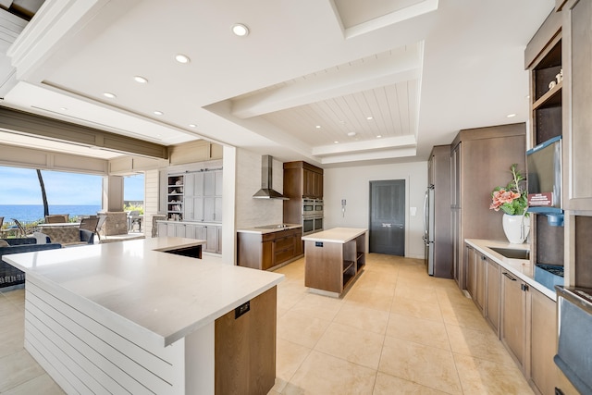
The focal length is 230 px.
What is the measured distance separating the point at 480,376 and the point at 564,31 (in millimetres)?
2406

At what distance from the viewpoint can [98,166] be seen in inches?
319

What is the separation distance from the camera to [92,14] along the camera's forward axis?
1.41 m

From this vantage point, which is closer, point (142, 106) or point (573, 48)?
point (573, 48)

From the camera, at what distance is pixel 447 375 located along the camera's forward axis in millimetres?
1834

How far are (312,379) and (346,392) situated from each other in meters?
0.27

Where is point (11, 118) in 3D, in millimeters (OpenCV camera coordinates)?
(-5078, -1404, 4020)

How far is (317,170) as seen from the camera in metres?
6.69

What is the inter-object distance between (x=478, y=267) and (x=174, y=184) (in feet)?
23.4

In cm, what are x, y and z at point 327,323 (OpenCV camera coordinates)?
(37, 147, 263)

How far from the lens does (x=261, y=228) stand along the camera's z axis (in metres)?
5.03

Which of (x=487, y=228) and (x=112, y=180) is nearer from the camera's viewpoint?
(x=487, y=228)

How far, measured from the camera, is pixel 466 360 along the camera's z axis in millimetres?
2008

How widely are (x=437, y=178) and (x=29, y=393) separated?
5.59m

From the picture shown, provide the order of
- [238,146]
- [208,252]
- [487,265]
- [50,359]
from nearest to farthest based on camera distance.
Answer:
[50,359], [487,265], [238,146], [208,252]

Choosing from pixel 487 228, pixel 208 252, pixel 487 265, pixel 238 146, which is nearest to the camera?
pixel 487 265

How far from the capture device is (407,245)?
237 inches

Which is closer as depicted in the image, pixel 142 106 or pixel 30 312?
pixel 30 312

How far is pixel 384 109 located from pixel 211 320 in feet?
11.8

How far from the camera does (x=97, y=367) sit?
56.2 inches

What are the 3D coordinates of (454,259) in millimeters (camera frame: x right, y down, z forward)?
(2781, 1087, 3947)

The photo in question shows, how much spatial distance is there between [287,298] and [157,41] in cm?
323

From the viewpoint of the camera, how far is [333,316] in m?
2.78
